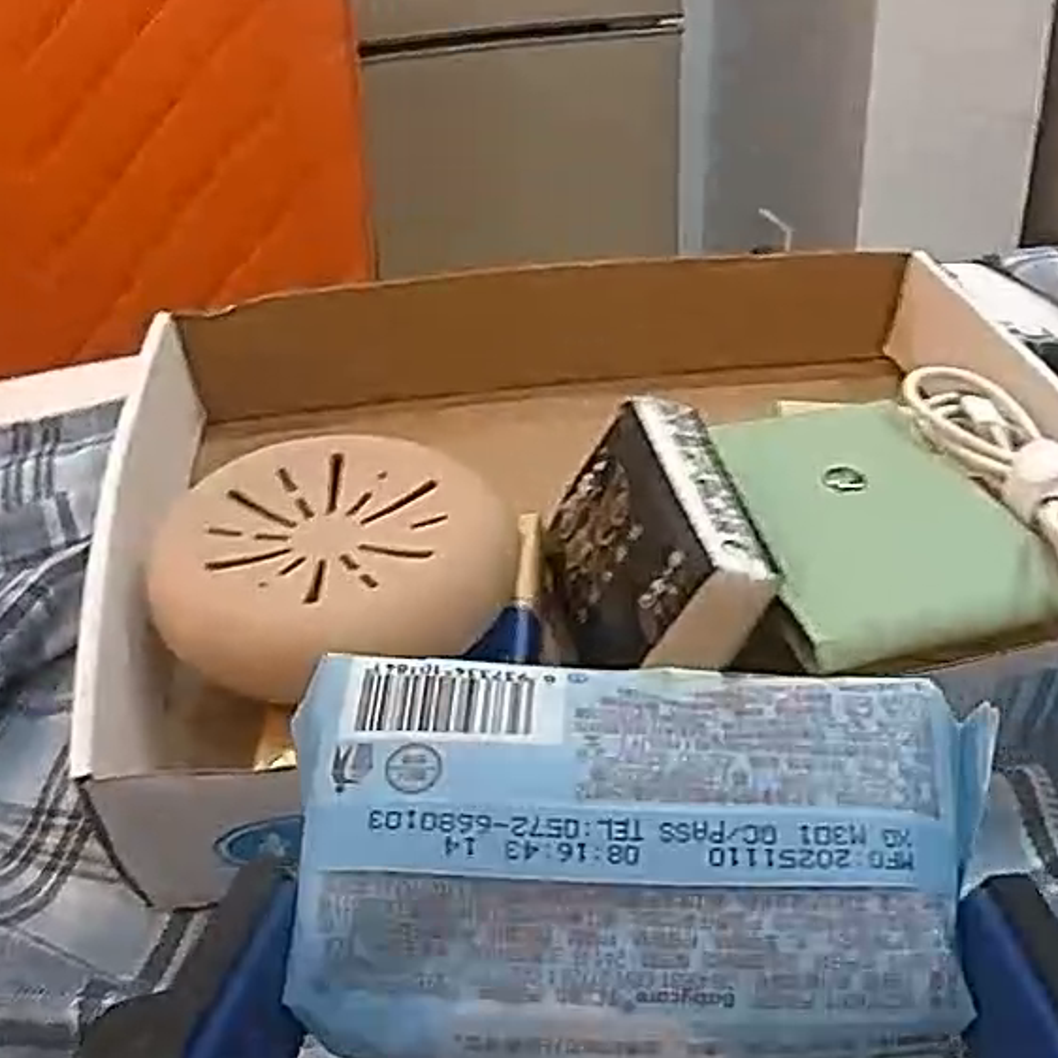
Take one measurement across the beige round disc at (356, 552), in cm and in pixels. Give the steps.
Physical span ≈ 7.9 cm
Opposite edges: (150, 613), (508, 508)
Span in the image = √((508 − 150)² + (613 − 508)²) = 373 px
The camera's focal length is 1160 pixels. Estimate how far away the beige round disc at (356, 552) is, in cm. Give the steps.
Depth = focal length × physical span ÷ span in the image = 1160 × 7.9 ÷ 373 = 24.6 cm
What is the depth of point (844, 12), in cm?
116.8
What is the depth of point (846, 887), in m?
0.110
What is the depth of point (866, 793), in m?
0.116
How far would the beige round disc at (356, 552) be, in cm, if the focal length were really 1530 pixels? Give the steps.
Depth = focal length × physical span ÷ span in the image = 1530 × 7.9 ÷ 373 = 32.4 cm
